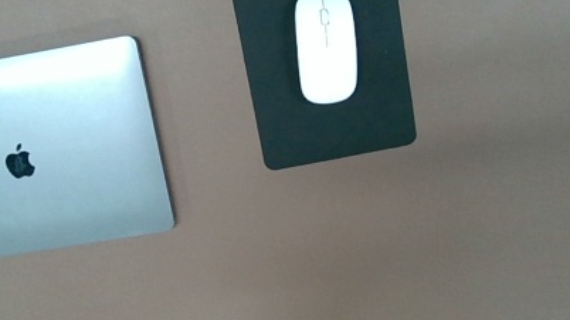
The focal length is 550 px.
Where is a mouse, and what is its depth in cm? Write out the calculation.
Location: (325, 21)
Edge pixels: (297, 48), (356, 44)
Apparent size = √((356 − 297)² + (48 − 44)²) = 59 px
True size ≈ 5.9 cm
Distance = focal length × true size ÷ apparent size = 550 × 5.9 ÷ 59 = 55.0 cm
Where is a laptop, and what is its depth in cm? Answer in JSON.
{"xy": [13, 156], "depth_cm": 58.5}
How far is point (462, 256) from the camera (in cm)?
61.7
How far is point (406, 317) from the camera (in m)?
0.64
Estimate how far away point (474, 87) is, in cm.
57.3
